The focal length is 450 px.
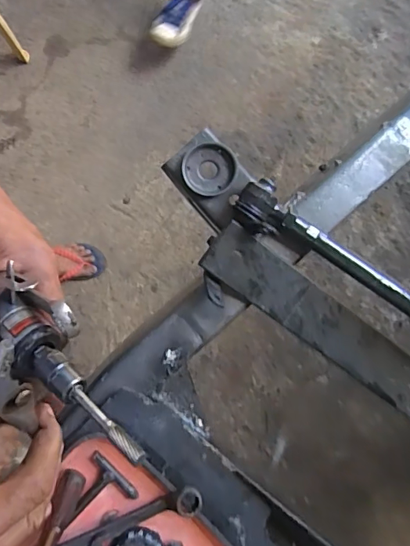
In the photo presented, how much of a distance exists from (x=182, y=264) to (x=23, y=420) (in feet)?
3.27

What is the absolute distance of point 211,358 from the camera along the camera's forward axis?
4.284 feet

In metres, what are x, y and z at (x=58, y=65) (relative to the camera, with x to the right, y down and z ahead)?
(-0.439, -0.632, 1.239)

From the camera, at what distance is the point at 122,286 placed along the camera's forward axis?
125.5 cm

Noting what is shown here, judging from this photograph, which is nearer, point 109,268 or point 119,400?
point 119,400

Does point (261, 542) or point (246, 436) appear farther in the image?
point (246, 436)

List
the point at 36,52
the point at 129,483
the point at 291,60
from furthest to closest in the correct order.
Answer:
the point at 291,60 > the point at 36,52 > the point at 129,483

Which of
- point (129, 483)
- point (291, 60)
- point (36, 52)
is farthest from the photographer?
point (291, 60)

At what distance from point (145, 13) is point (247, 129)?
1.587 ft

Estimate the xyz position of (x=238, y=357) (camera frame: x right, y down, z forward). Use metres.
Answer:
(0.077, 0.212, 1.308)

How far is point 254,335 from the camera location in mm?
1318

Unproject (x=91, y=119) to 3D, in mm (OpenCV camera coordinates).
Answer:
(-336, -459, 1254)

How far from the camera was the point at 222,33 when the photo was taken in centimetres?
132.3

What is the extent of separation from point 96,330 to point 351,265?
2.680 ft

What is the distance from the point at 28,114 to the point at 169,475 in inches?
42.22

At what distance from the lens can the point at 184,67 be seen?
129.2 cm

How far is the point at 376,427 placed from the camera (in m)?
1.31

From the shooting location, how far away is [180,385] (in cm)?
60.6

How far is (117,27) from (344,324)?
1.11m

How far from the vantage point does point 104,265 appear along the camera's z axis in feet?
4.08

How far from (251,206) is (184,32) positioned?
2.908 ft

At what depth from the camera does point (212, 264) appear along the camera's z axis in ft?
1.87

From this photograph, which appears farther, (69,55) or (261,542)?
(69,55)
